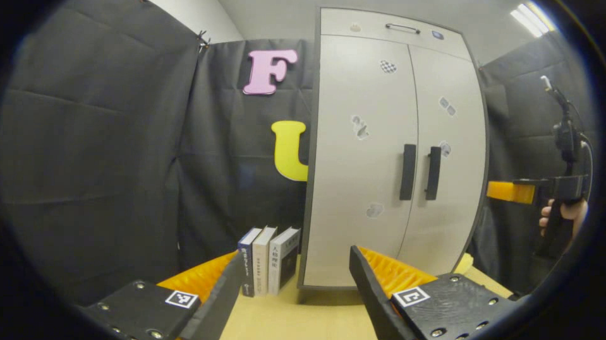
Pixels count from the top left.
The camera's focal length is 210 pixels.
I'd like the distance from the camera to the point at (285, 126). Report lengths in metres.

around 0.982 m

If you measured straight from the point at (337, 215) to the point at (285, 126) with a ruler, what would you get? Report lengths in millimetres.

around 630 mm

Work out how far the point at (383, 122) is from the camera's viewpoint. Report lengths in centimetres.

around 47.9 cm

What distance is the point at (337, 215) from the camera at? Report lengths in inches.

around 20.2 in

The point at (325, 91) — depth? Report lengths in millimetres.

around 487 mm

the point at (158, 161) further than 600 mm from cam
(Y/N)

Y

